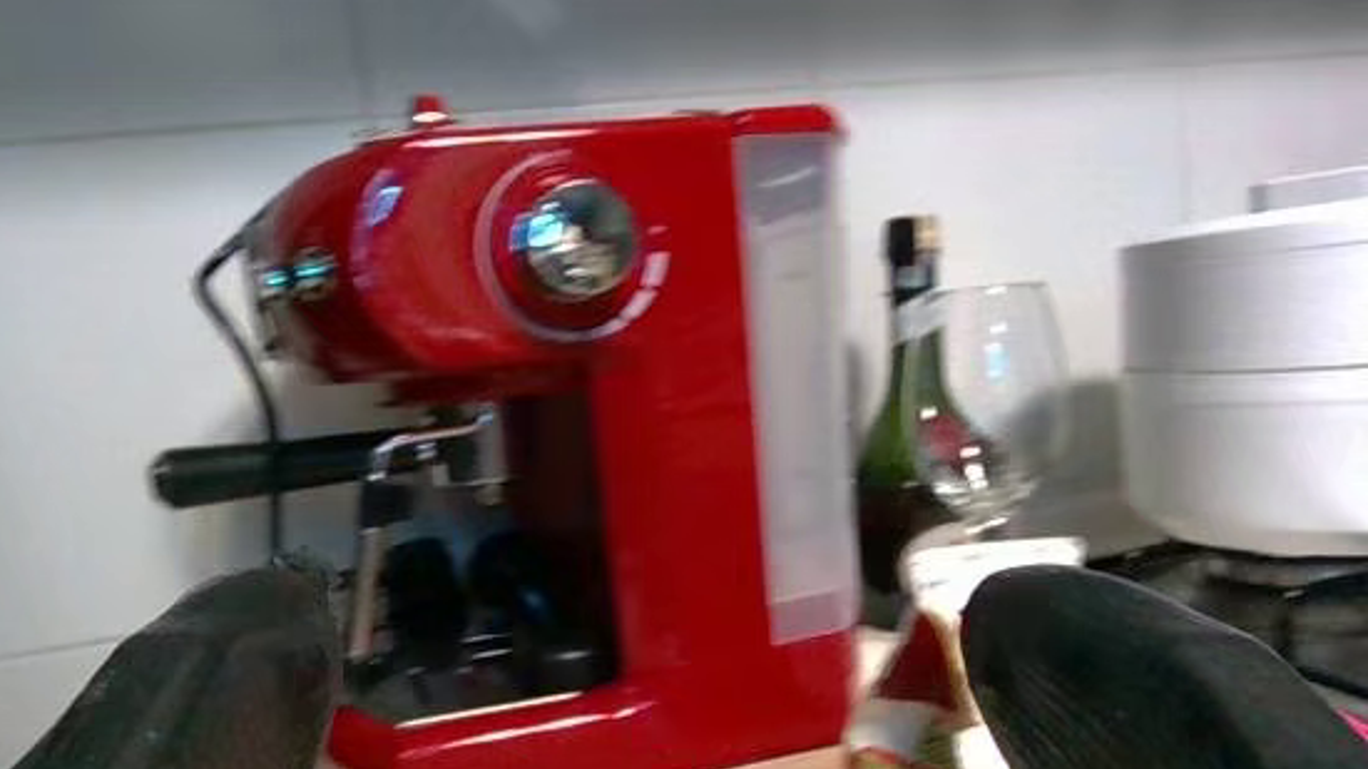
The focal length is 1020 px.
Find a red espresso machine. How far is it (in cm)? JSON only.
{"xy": [598, 304], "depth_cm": 39.7}
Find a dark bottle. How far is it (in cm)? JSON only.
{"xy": [901, 506], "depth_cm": 56.9}
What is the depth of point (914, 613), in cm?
30.2
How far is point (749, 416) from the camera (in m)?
0.422
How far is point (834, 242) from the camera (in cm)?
43.5
